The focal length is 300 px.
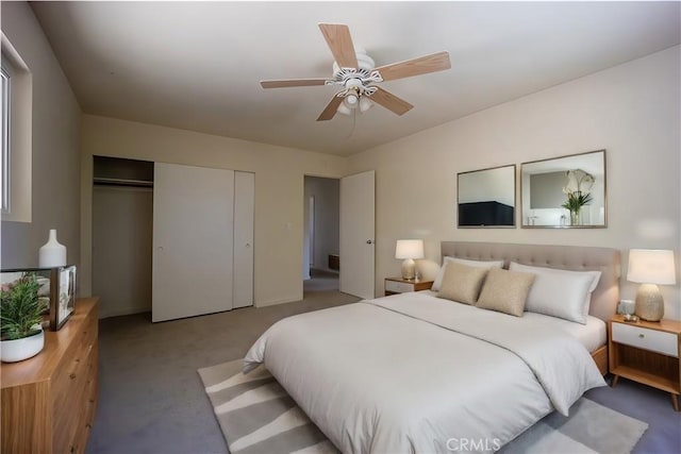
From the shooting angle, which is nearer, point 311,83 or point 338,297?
point 311,83

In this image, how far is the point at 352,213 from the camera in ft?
17.7

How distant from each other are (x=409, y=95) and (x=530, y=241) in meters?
1.92

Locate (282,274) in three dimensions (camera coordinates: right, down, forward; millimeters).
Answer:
(-946, 781, 4953)

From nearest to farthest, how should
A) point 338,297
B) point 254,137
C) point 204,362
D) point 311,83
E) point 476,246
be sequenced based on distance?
point 311,83
point 204,362
point 476,246
point 254,137
point 338,297

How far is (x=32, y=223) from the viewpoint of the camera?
1.89 meters

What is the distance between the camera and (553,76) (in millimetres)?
2660

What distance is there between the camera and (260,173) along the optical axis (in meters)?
4.75

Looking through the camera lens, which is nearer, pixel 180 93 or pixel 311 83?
pixel 311 83

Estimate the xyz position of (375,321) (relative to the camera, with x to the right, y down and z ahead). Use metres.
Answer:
(0.25, 0.69, 2.21)

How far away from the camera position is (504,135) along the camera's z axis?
128 inches

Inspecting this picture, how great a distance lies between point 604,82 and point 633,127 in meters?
0.46

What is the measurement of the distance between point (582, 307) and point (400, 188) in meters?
2.66

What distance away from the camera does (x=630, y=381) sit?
234cm

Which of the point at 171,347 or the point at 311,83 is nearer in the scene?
the point at 311,83

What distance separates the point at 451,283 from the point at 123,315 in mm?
4351

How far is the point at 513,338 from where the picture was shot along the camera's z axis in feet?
6.04

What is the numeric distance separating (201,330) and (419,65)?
355cm

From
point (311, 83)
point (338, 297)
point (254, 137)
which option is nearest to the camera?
point (311, 83)

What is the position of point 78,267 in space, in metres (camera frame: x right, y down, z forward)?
(-2.97, 0.46, 3.44)

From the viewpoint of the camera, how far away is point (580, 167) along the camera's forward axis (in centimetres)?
269

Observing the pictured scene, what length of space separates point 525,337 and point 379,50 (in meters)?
2.20

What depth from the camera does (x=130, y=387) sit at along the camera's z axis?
229 centimetres
